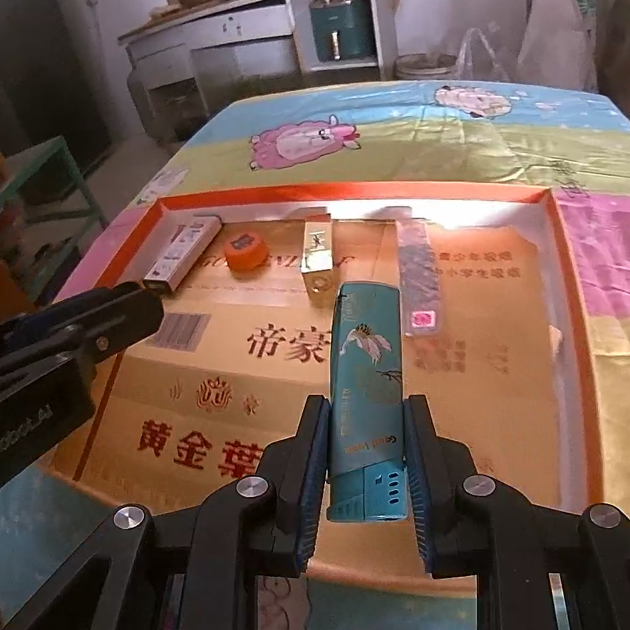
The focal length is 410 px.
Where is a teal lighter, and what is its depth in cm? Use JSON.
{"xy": [367, 471], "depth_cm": 10.9}
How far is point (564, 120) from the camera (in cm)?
37.8
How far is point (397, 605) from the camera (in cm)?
13.1
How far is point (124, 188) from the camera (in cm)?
184.5
